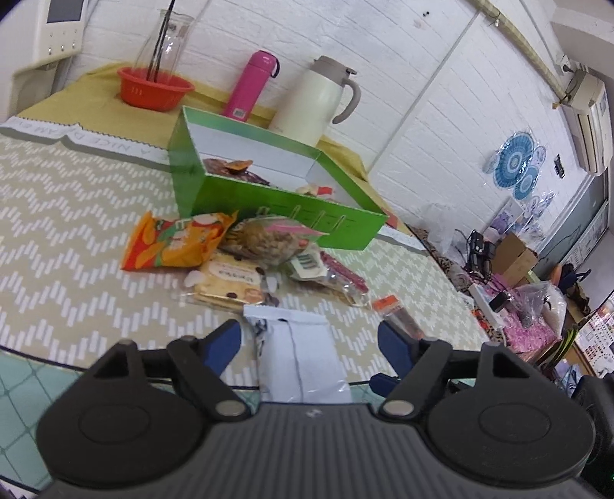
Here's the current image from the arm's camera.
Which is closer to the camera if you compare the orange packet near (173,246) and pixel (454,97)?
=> the orange packet near (173,246)
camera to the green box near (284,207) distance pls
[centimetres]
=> around 29.6 centimetres
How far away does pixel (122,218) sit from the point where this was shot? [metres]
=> around 0.223 metres
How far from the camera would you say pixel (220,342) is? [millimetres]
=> around 116 millimetres
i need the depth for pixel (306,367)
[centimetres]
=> around 19.2 centimetres
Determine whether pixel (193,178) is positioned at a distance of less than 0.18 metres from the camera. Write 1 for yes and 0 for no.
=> 0
